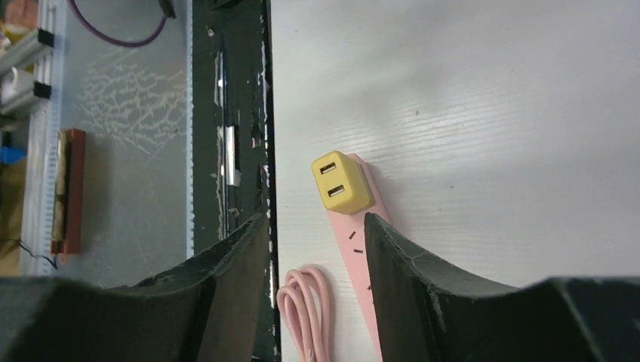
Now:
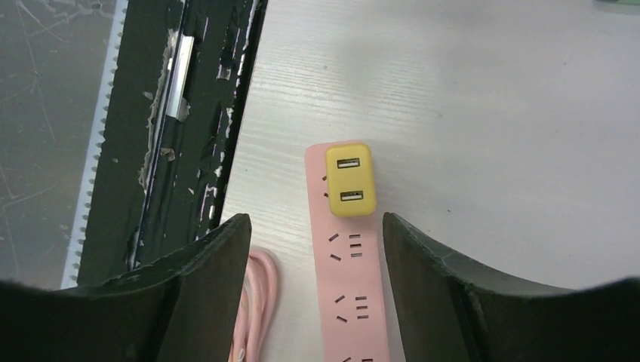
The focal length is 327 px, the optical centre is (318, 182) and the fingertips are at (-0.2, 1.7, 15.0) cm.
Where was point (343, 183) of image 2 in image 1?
[328, 184]
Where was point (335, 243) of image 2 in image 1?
[355, 240]
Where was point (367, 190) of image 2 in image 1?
[345, 183]
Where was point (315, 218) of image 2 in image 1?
[334, 221]
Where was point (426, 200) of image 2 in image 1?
[429, 183]
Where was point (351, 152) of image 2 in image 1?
[327, 160]
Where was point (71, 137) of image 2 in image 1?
[176, 221]
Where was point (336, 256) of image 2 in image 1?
[359, 250]
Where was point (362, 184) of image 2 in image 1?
[341, 180]
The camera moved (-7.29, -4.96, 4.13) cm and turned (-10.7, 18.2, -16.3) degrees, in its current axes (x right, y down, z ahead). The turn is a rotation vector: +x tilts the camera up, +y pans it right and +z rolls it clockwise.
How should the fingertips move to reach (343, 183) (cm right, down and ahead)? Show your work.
Same point in image 1: (328, 184)
Lens distortion: small
With the camera's turn undone = (328, 184) rotated by (10.7, -18.2, 16.3) degrees = (230, 109)
Shift in x = 230 - 343 = -113 px
Pixels from centre = 230 - 318 = -88 px
Depth = (focal length * move right - pixels from centre * move ahead) / shift = (327 * (-7.29) - (-88) * 4.13) / (-113) = (-2383.83 - (-363.44)) / (-113) = -2020.39 / (-113) = 17.9 cm
Right of the camera = (x - centre x) * depth / focal length = (343 - 318) * 17.9 / 327 = 1.4 cm
Down from the camera = (y - centre y) * depth / focal length = (183 - 182) * 17.9 / 327 = 0.1 cm
From the fingertips = (right, down, depth) - fingertips = (1.4, 0.1, 17.9) - (-0.2, 1.7, 15.0) = (1.6, -1.6, 2.9) cm
Would closing now pinch that exact spot? no
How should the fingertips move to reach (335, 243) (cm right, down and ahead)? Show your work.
Same point in image 1: (355, 240)
Lens distortion: small
With the camera's turn undone = (355, 240) rotated by (10.7, -18.2, 16.3) degrees = (242, 172)
Shift in x = 242 - 335 = -93 px
Pixels from centre = 242 - 318 = -76 px
Depth = (focal length * move right - pixels from centre * move ahead) / shift = (327 * (-7.29) - (-76) * 4.13) / (-93) = (-2383.83 - (-313.88)) / (-93) = -2069.95 / (-93) = 22.3 cm
Right of the camera = (x - centre x) * depth / focal length = (335 - 318) * 22.3 / 327 = 1.2 cm
Down from the camera = (y - centre y) * depth / focal length = (243 - 182) * 22.3 / 327 = 4.2 cm
From the fingertips = (right, down, depth) - fingertips = (1.2, 4.2, 22.3) - (-0.2, 1.7, 15.0) = (1.4, 2.5, 7.3) cm
Would closing now pinch that exact spot? no
